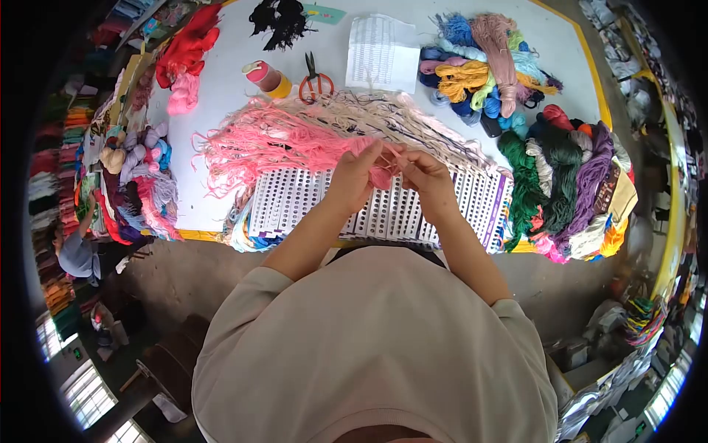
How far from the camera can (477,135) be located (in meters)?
0.602

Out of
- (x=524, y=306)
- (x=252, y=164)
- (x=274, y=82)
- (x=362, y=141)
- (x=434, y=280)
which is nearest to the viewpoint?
(x=434, y=280)

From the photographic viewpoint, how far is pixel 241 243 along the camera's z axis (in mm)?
679

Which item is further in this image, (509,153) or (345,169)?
(509,153)

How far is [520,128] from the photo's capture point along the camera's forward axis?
534mm

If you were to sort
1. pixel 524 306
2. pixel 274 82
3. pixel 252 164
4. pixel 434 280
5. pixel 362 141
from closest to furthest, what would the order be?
pixel 434 280 < pixel 362 141 < pixel 274 82 < pixel 252 164 < pixel 524 306

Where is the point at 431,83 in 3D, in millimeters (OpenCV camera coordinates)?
(187, -445, 561)

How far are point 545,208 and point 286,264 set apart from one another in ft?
2.298

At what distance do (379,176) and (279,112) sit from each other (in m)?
0.469

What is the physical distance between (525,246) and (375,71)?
0.763m

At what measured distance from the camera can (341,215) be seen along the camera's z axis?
1.103ft

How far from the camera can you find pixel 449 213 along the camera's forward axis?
1.067 ft

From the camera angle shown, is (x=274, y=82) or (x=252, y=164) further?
(x=252, y=164)

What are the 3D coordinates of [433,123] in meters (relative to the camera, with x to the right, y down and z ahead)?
(0.188, -0.318, 0.596)

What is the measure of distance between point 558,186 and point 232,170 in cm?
104.9

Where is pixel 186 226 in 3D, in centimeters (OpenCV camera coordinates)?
(-81.8, -2.1, 76.7)

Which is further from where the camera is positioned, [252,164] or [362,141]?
[252,164]

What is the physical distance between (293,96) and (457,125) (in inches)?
20.75

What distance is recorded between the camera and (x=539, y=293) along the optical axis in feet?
4.894

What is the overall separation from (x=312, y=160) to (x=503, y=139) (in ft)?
1.942

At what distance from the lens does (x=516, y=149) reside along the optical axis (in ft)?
1.732

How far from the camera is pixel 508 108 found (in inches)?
19.43

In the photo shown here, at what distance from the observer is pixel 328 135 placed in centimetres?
61.4
